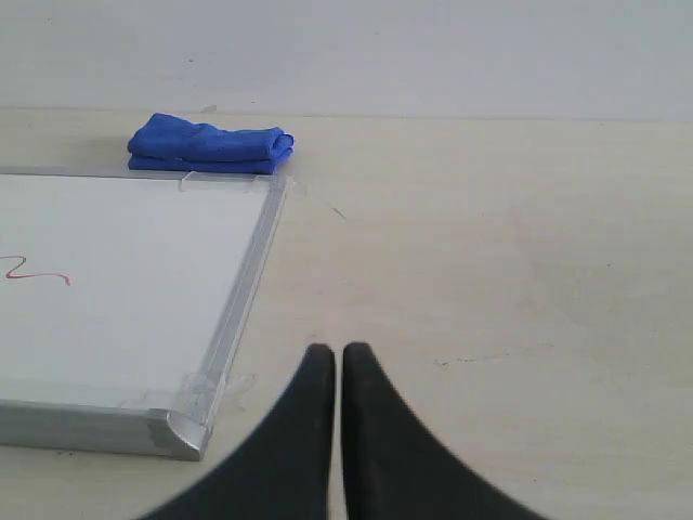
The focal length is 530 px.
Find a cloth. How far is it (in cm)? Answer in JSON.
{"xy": [212, 145], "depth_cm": 53.4}
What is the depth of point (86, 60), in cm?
65.3
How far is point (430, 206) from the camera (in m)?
0.496
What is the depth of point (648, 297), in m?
0.393
